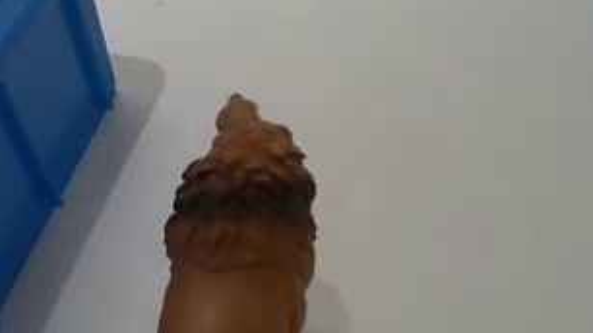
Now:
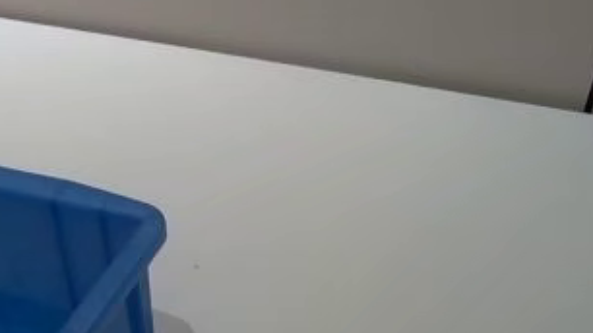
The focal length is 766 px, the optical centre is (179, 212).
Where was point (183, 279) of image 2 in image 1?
[146, 20]
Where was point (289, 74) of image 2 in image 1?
out of view
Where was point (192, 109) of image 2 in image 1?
out of view
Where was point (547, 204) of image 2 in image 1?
out of view
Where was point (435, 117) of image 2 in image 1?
out of view
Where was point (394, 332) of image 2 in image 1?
[406, 31]
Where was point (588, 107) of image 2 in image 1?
out of view
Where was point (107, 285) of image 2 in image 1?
out of view
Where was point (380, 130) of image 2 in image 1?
out of view
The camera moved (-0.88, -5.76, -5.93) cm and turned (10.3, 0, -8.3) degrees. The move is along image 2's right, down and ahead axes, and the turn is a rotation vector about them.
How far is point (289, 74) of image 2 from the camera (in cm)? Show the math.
Same point in image 1: out of view, so can't triangulate
Depth by eye ≈ 53.3 cm
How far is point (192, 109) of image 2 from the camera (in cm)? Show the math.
Same point in image 1: out of view, so can't triangulate
Depth by eye ≈ 50.4 cm
